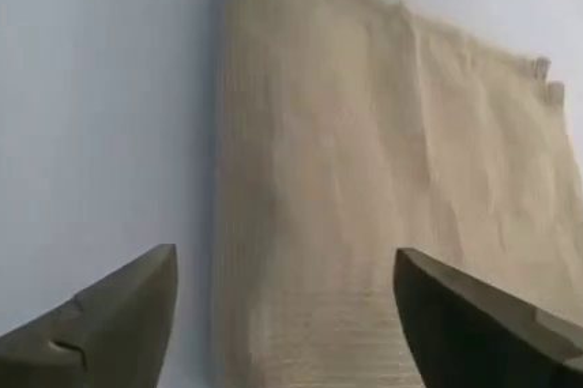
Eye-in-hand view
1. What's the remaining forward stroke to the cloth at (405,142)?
15.2 centimeters.
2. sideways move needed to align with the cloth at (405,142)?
8.2 centimeters to the right.
